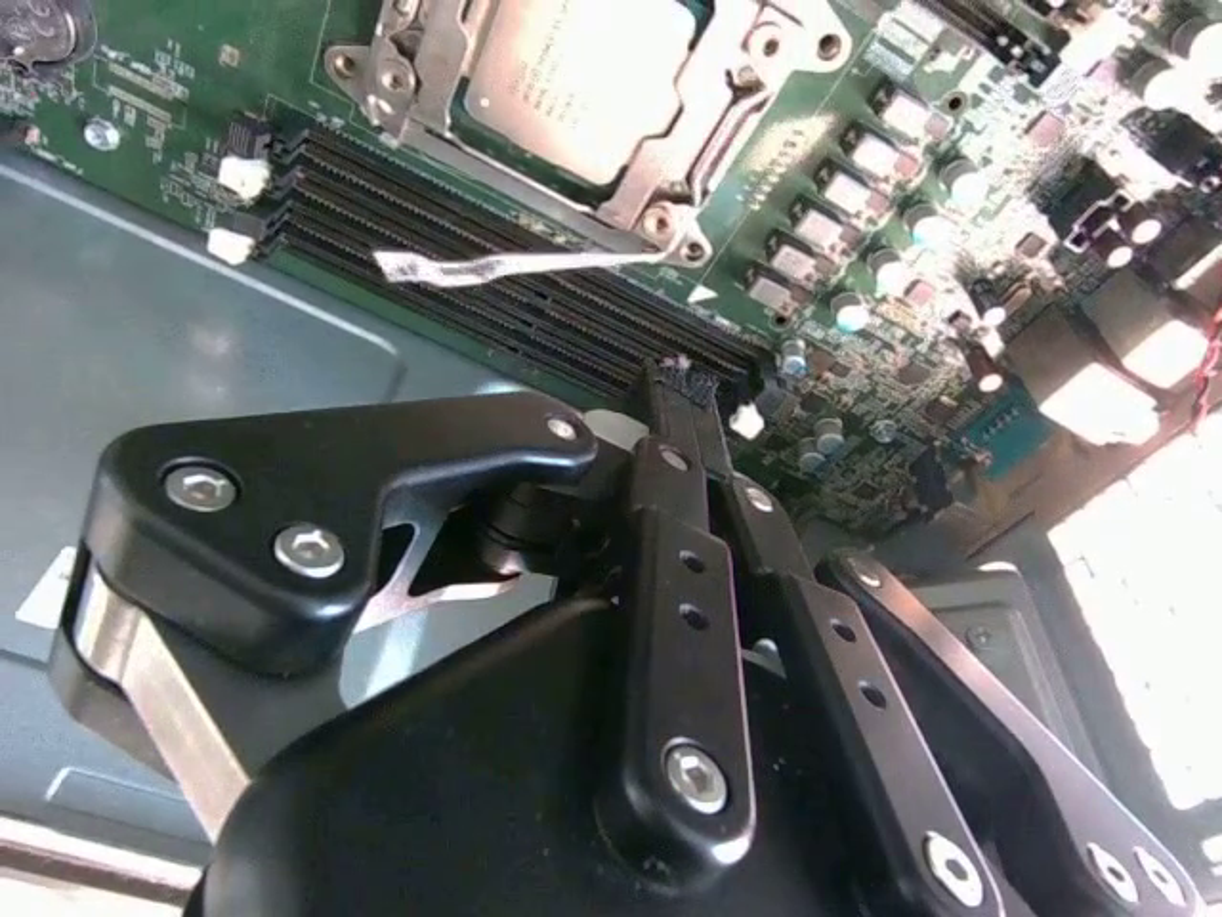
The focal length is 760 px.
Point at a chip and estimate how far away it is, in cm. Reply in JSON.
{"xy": [575, 79], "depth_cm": 16.4}
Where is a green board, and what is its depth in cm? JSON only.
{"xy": [174, 134], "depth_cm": 18.9}
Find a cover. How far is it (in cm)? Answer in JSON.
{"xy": [743, 106], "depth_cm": 16.8}
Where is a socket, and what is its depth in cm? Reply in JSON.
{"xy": [673, 234], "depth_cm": 18.8}
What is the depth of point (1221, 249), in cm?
17.2
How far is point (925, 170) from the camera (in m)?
0.179
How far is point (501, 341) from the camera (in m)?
0.221
